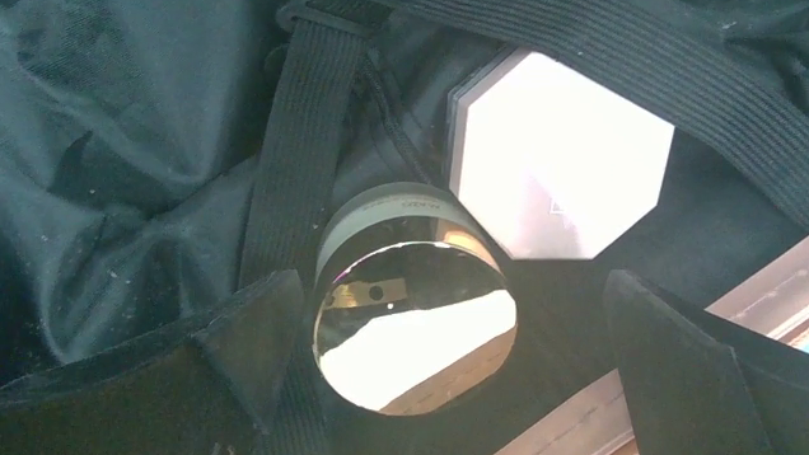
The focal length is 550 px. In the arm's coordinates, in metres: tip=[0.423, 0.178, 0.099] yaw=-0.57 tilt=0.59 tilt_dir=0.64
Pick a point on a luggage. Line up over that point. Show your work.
Luggage: at (134, 188)
Going straight down, the gripper lands at: (452, 280)
Error right in the picture ≈ -0.090 m
Error up in the picture ≈ 0.017 m
Picture right, in the arm's axes = (cos(yaw), sin(yaw)) = (cos(-0.57), sin(-0.57)) = (0.842, -0.540)
Picture up, in the arm's axes = (-sin(yaw), cos(yaw)) = (0.540, 0.842)
Move = error right × picture right + error up × picture up = -0.090 × (0.842, -0.540) + 0.017 × (0.540, 0.842) = (-0.067, 0.063) m
Goal = tip + move = (0.423, 0.178) + (-0.067, 0.063) = (0.356, 0.241) m
Length of the move = √((-0.067)² + 0.063²) = 0.092 m
Lined up to begin with (within 0.02 m)? 0.092 ≥ 0.02, so no
